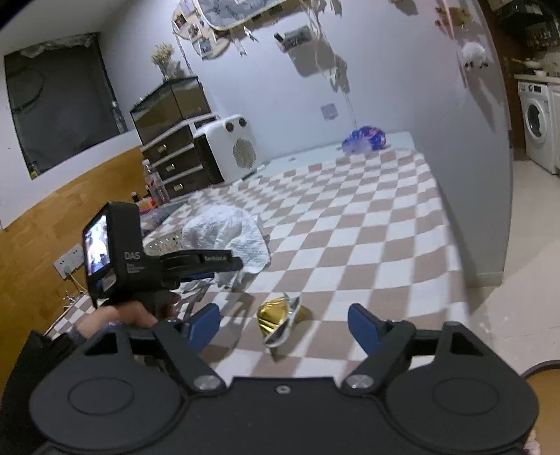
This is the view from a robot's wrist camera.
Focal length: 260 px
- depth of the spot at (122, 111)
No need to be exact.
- ~1.16 m
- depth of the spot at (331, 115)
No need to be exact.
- ~0.87 m
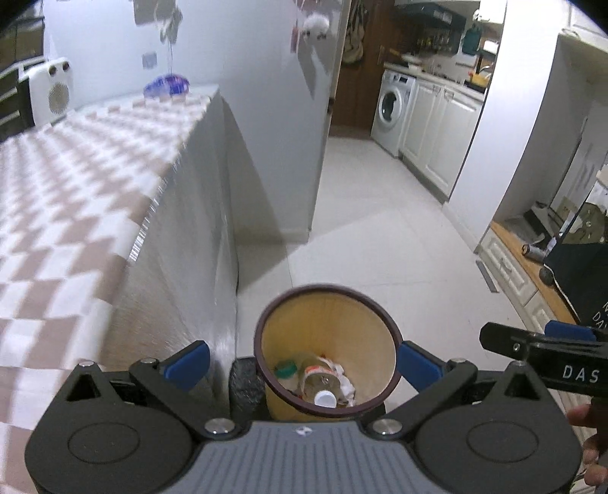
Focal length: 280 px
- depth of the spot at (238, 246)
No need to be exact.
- ~1.32 m
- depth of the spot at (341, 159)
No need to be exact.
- ~2.20 m
